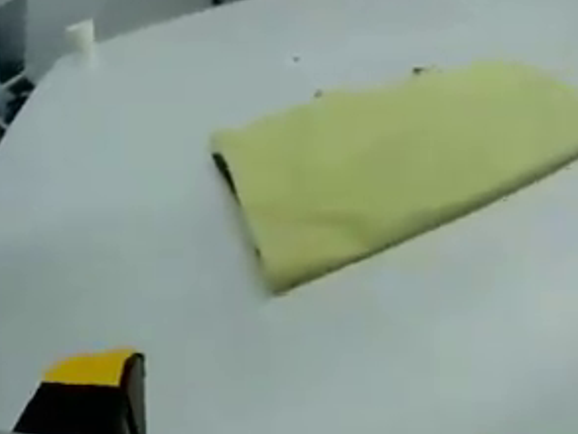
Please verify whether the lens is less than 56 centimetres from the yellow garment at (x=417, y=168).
Yes.
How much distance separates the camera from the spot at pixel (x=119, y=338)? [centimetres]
23.8 centimetres.
